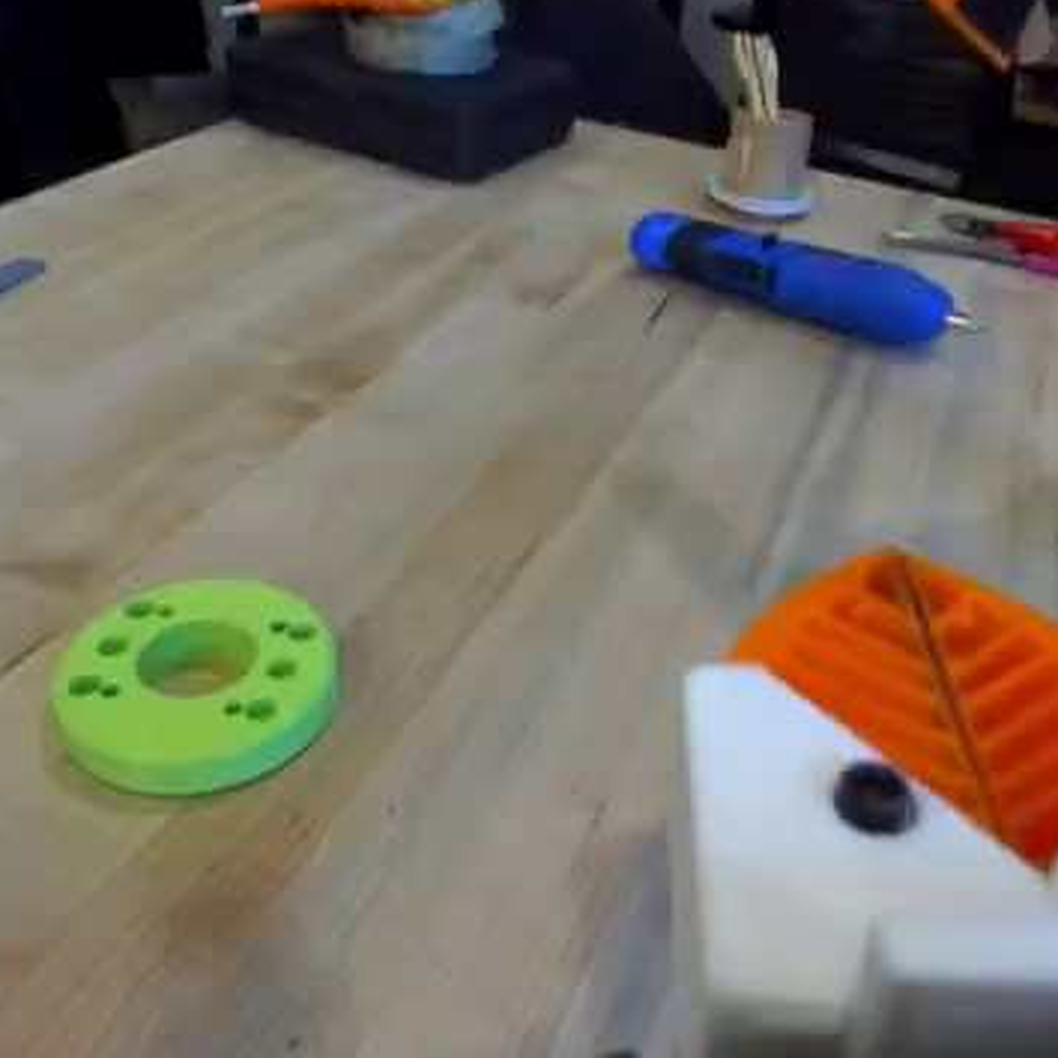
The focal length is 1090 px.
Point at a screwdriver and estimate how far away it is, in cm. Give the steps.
Location: (838, 291)
Edges: (792, 316), (815, 245)
Size in the image = sqrt((815 - 792)**2 + (316 - 245)**2) = 75 px
Real size ~ 4.4 cm
Distance = focal length * real size / size in the image = 1090 * 4.4 / 75 = 63.9 cm
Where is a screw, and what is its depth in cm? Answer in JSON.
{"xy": [871, 787], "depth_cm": 11.2}
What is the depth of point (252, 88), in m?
0.840
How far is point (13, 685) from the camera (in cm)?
37.2
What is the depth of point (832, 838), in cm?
10.6
